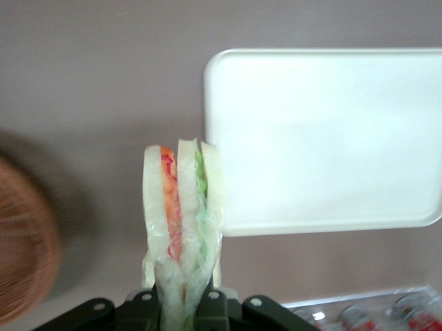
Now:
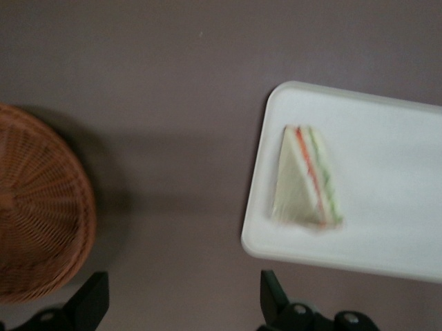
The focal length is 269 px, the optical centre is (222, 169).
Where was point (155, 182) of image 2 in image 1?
[112, 180]
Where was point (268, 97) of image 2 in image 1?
[209, 70]
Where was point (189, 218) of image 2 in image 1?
hidden
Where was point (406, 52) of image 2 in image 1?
out of view
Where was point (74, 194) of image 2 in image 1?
[28, 209]
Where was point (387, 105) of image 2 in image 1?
[336, 56]
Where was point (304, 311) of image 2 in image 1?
on the gripper
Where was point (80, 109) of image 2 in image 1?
[13, 118]
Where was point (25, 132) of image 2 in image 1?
out of view
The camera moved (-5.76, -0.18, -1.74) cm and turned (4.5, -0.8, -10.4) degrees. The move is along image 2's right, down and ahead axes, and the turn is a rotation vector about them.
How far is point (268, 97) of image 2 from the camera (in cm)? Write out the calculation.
Same point in image 1: (209, 70)
Lens distortion: small
With the camera's turn undone = (209, 70) rotated by (-4.5, 0.8, 10.4) degrees = (229, 93)
Disparity in x = 229 - 268 = -39 px
Pixels from centre = 229 - 222 = 7 px
Depth = (focal length · move right - pixels from centre · move ahead) / disparity = (269 · (-5.76) - 7 · (-1.74)) / (-39) = (-1549.44 - (-12.18)) / (-39) = -1537.26 / (-39) = 39.4 cm
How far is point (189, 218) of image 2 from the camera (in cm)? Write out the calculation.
Same point in image 1: hidden, so can't triangulate
Depth by eye ≈ 42.1 cm
